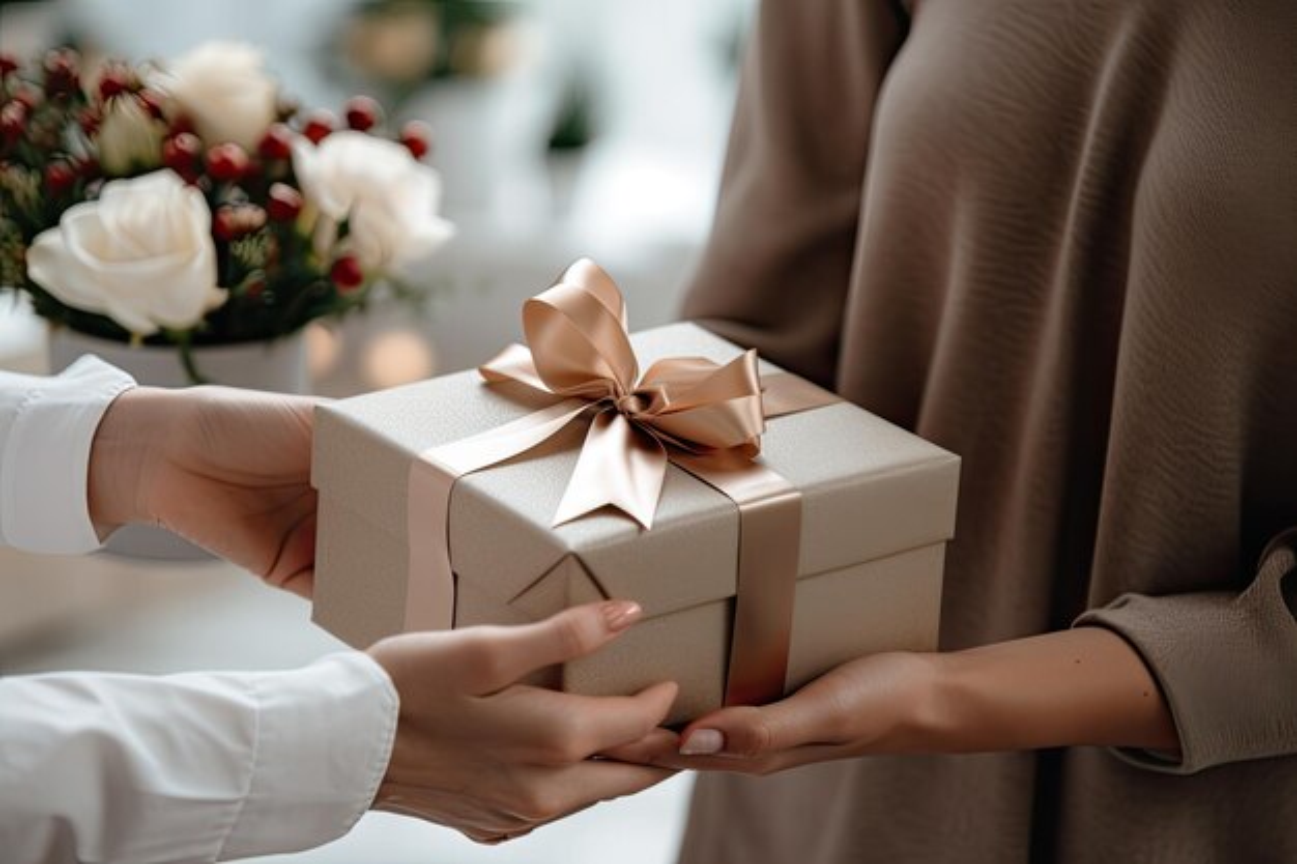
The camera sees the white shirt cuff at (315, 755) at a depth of 1076mm.
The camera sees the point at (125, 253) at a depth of 1358mm.
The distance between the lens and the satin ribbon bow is 1153mm.
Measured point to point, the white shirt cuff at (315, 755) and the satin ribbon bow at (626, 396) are 199mm apart.
